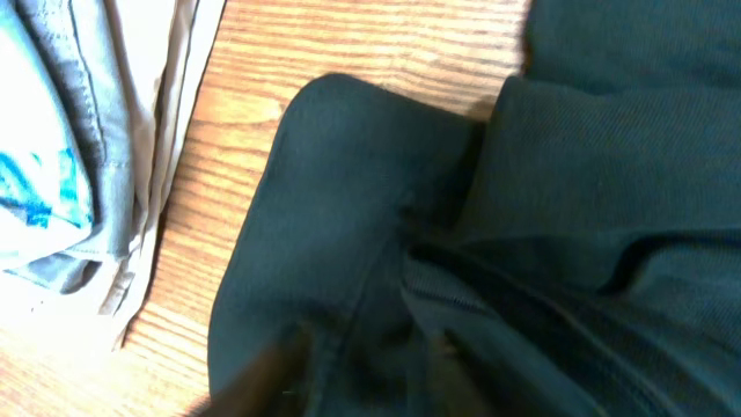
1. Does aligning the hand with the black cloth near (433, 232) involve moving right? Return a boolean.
true
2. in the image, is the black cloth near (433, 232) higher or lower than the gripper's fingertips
higher
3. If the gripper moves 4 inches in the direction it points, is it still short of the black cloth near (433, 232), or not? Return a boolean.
false
